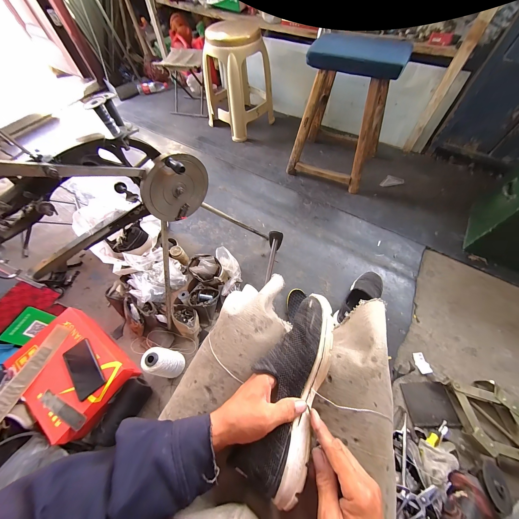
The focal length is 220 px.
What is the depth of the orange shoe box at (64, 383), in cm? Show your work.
Edges: (32, 418), (118, 346)
Actual size ≈ 34.4 cm
Size in the image = √((118 − 32)² + (418 − 346)²) = 112 px
Depth = focal length × actual size ÷ size in the image = 220 × 34.4 ÷ 112 = 67.6 cm
